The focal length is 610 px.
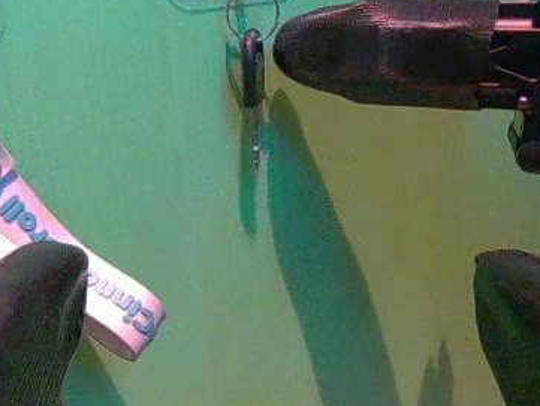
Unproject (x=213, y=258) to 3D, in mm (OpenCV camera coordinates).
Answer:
(-18, 17, 188)

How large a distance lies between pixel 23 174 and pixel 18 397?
3.17 inches

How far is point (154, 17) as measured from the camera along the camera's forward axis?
0.518 ft

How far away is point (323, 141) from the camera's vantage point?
0.21m

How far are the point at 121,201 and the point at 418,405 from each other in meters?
0.20

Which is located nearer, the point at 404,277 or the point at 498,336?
the point at 498,336

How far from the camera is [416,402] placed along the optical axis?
29.5cm

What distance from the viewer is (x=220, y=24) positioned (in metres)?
0.17

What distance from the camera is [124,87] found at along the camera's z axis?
0.16 metres

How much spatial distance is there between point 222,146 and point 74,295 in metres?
0.10

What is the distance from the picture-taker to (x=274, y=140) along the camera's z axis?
19.8cm

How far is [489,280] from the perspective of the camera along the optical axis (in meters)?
0.10

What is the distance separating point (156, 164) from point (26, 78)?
42 millimetres

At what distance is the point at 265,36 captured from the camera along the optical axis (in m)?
0.18

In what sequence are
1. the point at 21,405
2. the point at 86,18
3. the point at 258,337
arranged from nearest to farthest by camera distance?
the point at 21,405
the point at 86,18
the point at 258,337

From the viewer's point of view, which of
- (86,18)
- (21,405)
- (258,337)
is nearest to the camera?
(21,405)

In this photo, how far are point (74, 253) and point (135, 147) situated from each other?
0.07 m

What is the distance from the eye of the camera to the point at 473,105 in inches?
6.71

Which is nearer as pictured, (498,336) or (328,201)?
(498,336)

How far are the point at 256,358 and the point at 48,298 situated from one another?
0.14 m

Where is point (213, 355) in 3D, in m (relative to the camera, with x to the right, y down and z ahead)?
(-0.019, 0.049, 0.195)

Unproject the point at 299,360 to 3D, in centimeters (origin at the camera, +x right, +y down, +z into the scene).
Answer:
(1.1, 5.9, 22.7)

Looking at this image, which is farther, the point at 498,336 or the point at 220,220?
the point at 220,220
